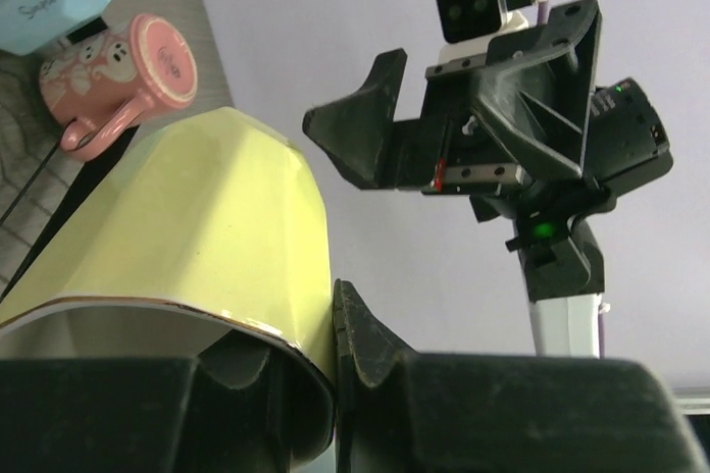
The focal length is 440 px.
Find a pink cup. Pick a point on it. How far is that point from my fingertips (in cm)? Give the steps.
Where the fingertips would meet: pixel (311, 284), depth ~ 14.9 cm
Pink cup: pixel (119, 80), depth ~ 37.4 cm
Forward = object depth - fingertip depth = 37.4 - 14.9 = 22.5 cm
Right of the fingertips ~ -16.7 cm
Down from the fingertips ~ -14.7 cm
Straight-line distance = sqrt(forward**2 + right**2 + down**2) = sqrt(22.5**2 + (-16.7)**2 + (-14.7)**2) = 31.6 cm
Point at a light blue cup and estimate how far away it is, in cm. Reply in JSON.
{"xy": [20, 14], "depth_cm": 34.2}
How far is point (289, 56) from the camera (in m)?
0.762
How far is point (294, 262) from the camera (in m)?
0.108
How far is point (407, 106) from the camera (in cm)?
73.3
